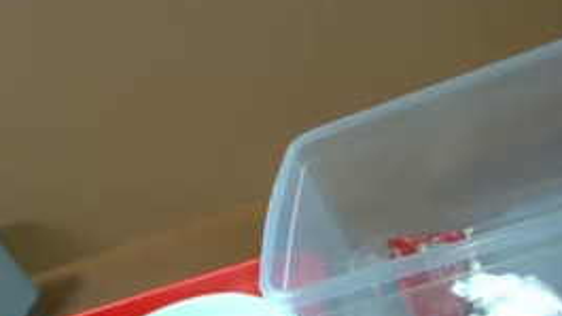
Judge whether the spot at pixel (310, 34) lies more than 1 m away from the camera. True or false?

false

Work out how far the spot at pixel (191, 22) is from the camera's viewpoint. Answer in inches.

23.3 in

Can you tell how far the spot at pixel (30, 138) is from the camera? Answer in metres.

0.654 m

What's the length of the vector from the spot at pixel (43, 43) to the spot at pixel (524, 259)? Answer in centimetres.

48.3 cm

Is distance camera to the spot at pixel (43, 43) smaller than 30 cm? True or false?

false

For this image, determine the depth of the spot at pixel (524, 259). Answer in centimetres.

26.6 cm

